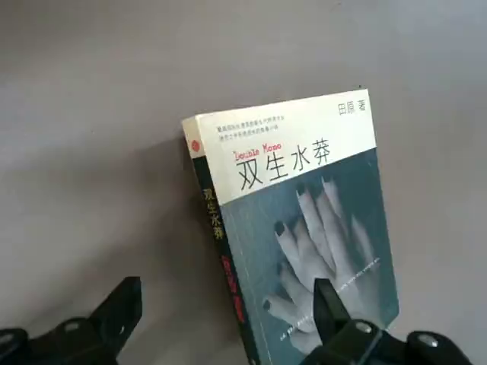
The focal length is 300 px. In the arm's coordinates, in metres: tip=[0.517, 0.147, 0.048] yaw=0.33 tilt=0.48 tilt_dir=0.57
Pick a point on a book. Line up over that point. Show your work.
Book: pixel (288, 176)
Where the gripper would land: (200, 260)
Gap right in the image: about 0.051 m
Gap up in the image: about 0.057 m
Image right, in the arm's axes = (cos(yaw), sin(yaw)) = (cos(0.33), sin(0.33)) = (0.946, 0.324)
Image up, in the arm's axes = (-sin(yaw), cos(yaw)) = (-0.324, 0.946)
Move = gap right * image right + gap up * image up = 0.051 * (0.946, 0.324) + 0.057 * (-0.324, 0.946) = (0.030, 0.070) m
Goal = tip + move = (0.517, 0.147) + (0.030, 0.070) = (0.547, 0.217) m
Distance to move = sqrt(0.030^2 + 0.070^2) = 0.076 m
Already lined up (within 0.02 m)? 0.076 >= 0.02, so no
